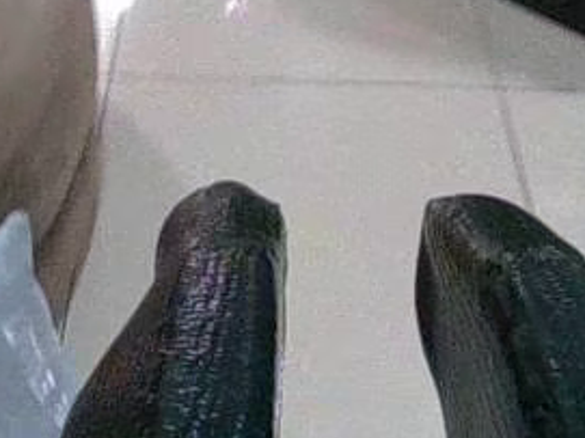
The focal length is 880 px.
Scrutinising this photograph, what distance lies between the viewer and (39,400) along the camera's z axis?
0.56 metres

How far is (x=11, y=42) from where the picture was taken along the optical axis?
2.112 feet

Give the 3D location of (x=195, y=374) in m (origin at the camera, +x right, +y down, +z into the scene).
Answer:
(-0.007, 0.011, 0.063)

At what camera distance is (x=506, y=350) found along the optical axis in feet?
0.23

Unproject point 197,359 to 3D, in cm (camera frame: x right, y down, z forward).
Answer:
(-0.7, 1.0, 6.4)

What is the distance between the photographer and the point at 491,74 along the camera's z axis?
45.54 inches

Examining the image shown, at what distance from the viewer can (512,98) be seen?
3.711 feet

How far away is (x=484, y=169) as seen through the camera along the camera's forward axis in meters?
1.05

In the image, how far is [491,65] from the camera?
1.17 meters

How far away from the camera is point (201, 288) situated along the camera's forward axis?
0.07m

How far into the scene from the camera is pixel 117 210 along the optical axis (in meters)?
0.98
